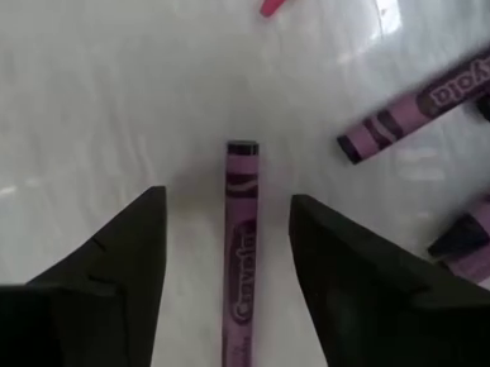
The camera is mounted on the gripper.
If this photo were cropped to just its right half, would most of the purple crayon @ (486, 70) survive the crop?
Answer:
yes
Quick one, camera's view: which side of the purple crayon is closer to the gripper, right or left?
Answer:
left
